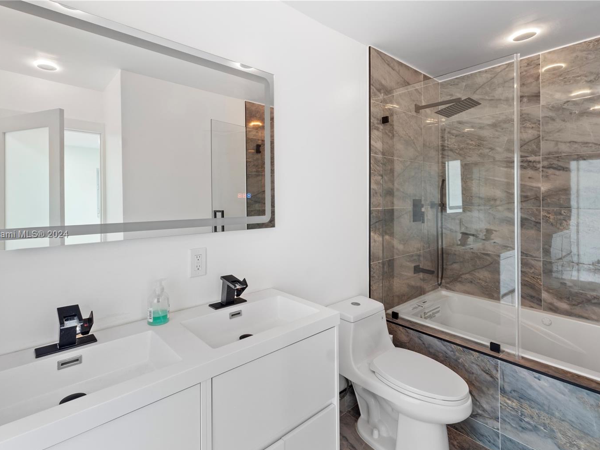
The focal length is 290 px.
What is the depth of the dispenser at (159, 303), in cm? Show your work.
Edges: (159, 280), (157, 325)
True span ≈ 17.7 cm
Apparent span = √((159 - 157)² + (325 - 280)²) = 45 px
Distance from the camera = focal length × true span / apparent span = 290 × 17.7 / 45 = 114.1 cm
